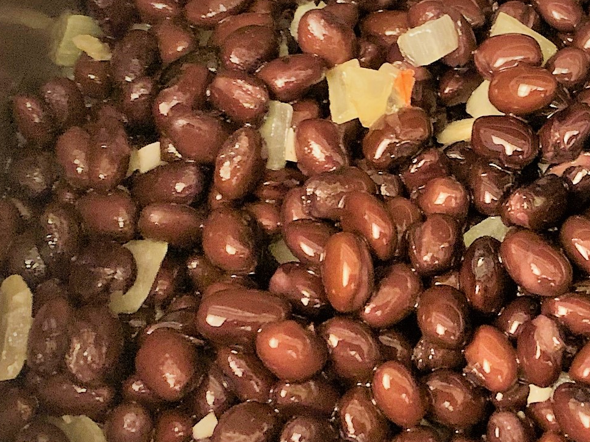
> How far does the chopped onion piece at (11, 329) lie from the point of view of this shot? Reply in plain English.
The chopped onion piece at (11, 329) appears at a camera distance of 19.9 centimeters.
